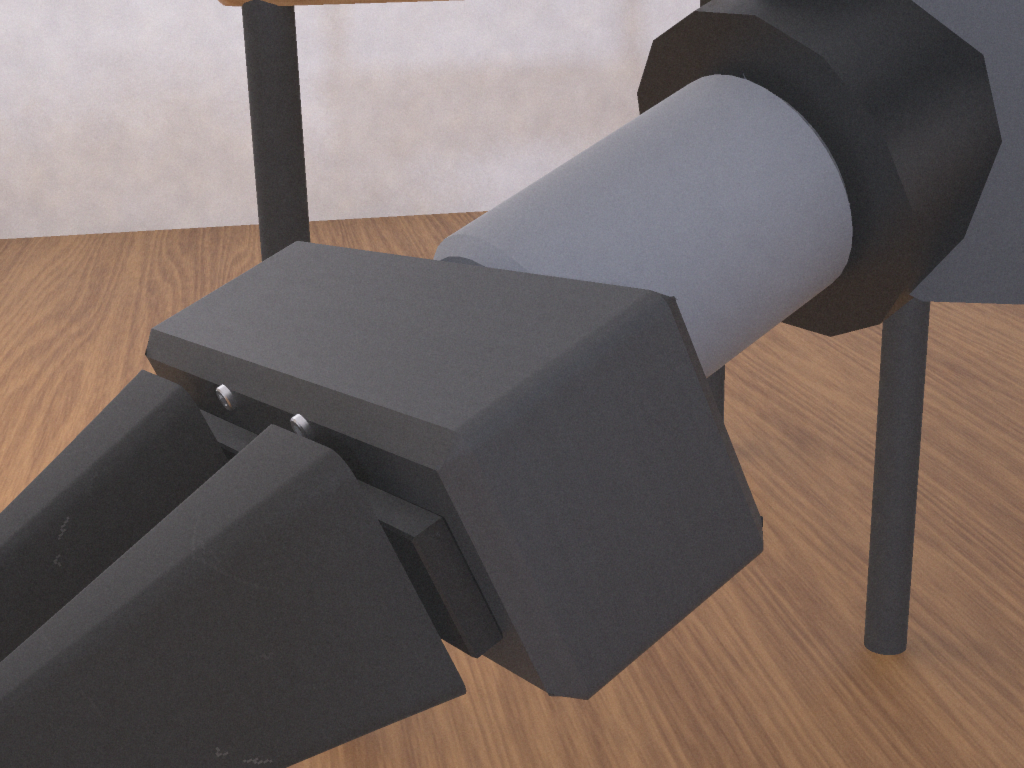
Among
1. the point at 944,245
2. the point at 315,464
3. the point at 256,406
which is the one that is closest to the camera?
the point at 315,464

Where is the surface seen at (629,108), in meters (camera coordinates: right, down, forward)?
(0.209, -0.490, 2.487)

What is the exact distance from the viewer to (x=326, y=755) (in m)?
0.833

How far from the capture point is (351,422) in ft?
0.707

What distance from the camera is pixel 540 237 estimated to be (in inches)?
10.03

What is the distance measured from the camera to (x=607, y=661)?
20.8 centimetres

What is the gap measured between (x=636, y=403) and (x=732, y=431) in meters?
1.172

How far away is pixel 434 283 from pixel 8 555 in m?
0.088

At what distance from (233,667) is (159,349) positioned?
10.3 cm

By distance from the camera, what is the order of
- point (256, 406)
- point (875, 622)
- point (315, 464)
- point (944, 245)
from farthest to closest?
point (875, 622) → point (944, 245) → point (256, 406) → point (315, 464)

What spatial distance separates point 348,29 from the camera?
2.358m

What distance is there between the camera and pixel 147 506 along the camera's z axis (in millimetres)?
254

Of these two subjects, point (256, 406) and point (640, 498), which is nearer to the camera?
point (640, 498)

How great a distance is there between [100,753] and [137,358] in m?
1.498

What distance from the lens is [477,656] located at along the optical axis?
0.678ft

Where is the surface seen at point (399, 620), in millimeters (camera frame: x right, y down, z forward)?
(-17, 36, 212)

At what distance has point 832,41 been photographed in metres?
0.268

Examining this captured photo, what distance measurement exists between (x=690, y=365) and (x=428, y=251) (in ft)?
6.523

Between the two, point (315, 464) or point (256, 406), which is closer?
point (315, 464)

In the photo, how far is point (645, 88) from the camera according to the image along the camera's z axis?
31.5 cm

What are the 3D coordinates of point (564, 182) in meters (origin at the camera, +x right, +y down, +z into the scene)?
(0.010, -0.038, 0.266)

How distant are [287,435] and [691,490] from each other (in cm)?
6.3
